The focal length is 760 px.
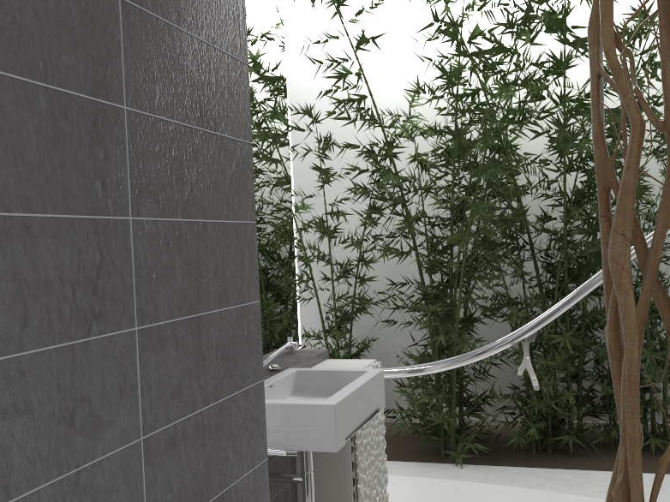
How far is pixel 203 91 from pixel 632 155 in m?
1.42

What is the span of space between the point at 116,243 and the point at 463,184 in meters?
5.06

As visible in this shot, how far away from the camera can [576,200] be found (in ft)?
17.8

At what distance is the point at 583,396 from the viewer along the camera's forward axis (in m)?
6.03

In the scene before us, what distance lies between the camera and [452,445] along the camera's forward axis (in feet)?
16.8

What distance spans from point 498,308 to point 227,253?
14.5 ft

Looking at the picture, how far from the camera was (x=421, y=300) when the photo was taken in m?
5.92

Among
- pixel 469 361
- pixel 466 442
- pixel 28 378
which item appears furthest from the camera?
pixel 466 442

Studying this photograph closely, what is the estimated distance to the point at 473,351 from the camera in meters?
3.87

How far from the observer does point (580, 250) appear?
5.38 m

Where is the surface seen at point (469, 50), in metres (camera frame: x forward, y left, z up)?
(6.22, -1.09, 1.63)

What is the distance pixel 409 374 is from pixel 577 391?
2121 millimetres

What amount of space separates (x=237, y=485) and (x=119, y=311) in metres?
0.42

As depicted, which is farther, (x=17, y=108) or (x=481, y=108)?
(x=481, y=108)

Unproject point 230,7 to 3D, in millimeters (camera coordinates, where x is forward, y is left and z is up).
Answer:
(1217, 167, 392)

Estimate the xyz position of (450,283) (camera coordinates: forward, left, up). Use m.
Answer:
(5.60, -0.84, -0.24)

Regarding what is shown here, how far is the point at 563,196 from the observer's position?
5395 mm

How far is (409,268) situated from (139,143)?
5.55 meters

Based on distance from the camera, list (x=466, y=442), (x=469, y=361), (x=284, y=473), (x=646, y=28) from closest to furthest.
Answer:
(x=284, y=473)
(x=469, y=361)
(x=646, y=28)
(x=466, y=442)

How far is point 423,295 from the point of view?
5540mm

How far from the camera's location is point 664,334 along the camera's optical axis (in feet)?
17.3

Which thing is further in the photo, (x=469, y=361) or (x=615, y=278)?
(x=469, y=361)

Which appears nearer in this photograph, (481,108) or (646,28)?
(646,28)
